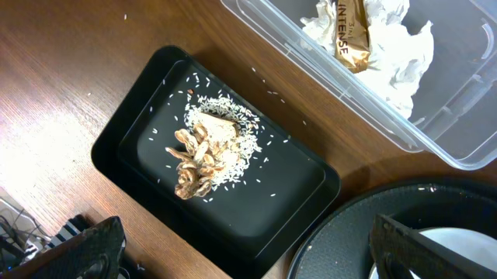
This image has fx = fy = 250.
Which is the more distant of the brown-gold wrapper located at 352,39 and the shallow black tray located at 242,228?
shallow black tray
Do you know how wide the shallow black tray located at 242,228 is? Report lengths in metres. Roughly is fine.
0.19
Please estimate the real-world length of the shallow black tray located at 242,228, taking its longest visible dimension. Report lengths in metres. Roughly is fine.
0.28
